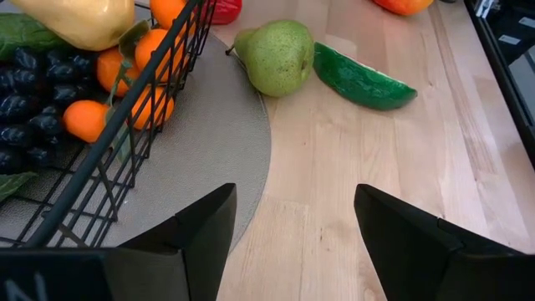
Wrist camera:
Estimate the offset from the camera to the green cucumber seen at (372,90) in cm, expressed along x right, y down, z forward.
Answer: [12.0, -7.4, 31.5]
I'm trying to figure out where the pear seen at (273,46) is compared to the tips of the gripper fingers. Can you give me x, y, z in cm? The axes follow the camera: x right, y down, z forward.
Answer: [-0.6, -12.2, 14.9]
